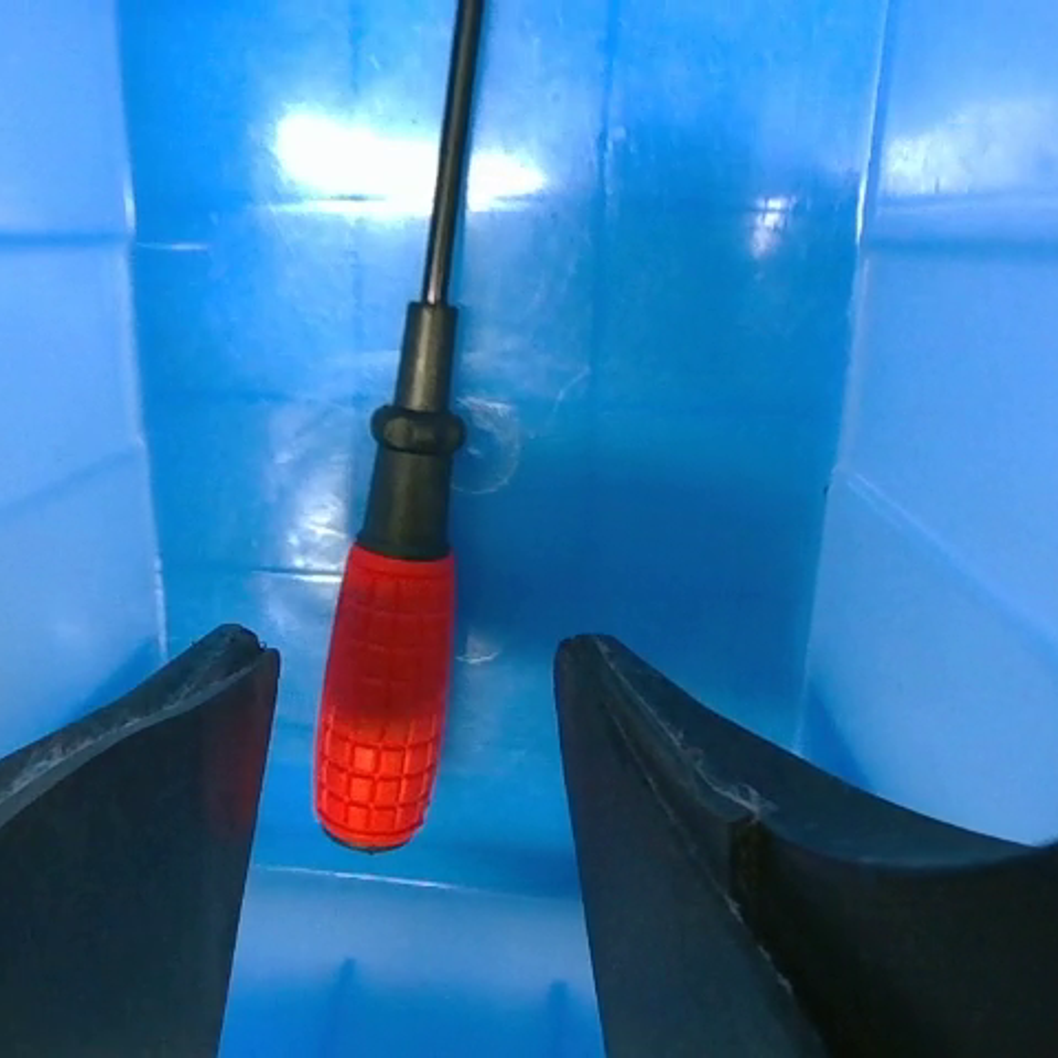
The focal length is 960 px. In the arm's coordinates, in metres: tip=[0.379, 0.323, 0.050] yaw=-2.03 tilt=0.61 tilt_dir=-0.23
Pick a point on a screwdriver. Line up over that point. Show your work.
Screwdriver: pixel (393, 616)
Spot straight below the gripper: (426, 605)
Error right in the image ≈ -0.005 m
Error up in the image ≈ -0.001 m
Image right, in the arm's axes = (cos(yaw), sin(yaw)) = (cos(-2.03), sin(-2.03)) = (-0.443, -0.896)
Image up, in the arm's axes = (-sin(yaw), cos(yaw)) = (0.896, -0.443)
Move = error right × image right + error up × image up = -0.005 × (-0.443, -0.896) + (-0.001) × (0.896, -0.443) = (0.001, 0.005) m
Goal = tip + move = (0.379, 0.323) + (0.001, 0.005) = (0.380, 0.328) m
Distance to move = √(0.001² + 0.005²) = 0.005 m
Lined up to begin with (within 0.02 m)? 0.005 < 0.02, so yes
